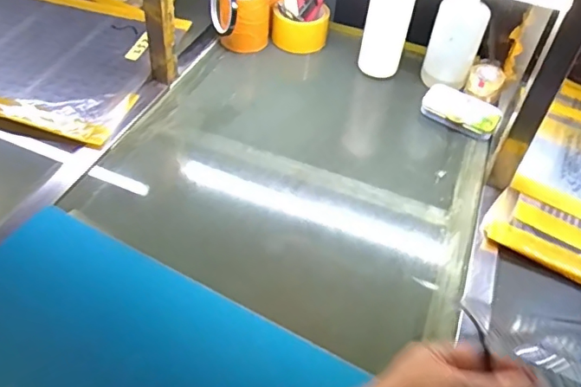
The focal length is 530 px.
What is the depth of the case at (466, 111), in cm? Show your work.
Edge pixels: (423, 96), (496, 127)
Physical size ~ 12.2 cm
Size in the image = sqrt((496 - 423)**2 + (127 - 96)**2) = 79 px
Depth = focal length * physical size / size in the image = 530 * 12.2 / 79 = 81.8 cm
